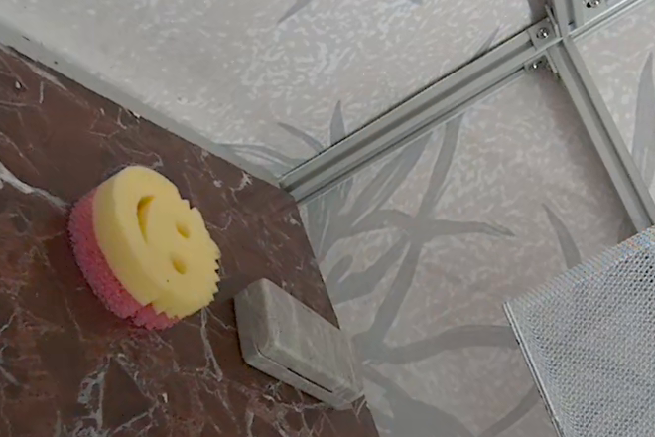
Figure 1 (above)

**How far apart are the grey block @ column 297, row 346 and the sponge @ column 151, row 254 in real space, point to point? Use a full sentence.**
The grey block @ column 297, row 346 and the sponge @ column 151, row 254 sit about 17.8 cm from each other.

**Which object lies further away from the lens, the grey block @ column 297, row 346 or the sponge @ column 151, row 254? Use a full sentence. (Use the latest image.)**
As for the grey block @ column 297, row 346 and the sponge @ column 151, row 254, the farther away is the grey block.

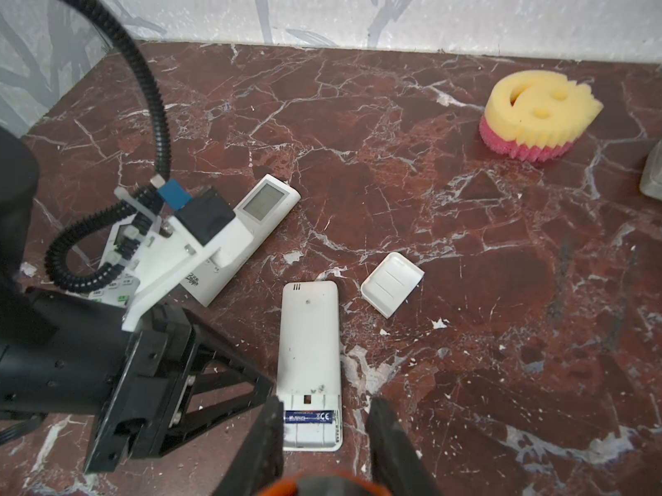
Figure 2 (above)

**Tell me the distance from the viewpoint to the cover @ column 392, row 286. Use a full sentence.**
The cover @ column 392, row 286 is at a depth of 26.8 cm.

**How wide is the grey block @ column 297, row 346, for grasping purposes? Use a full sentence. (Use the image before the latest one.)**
Side to side, the width of the grey block @ column 297, row 346 is about 7.2 cm.

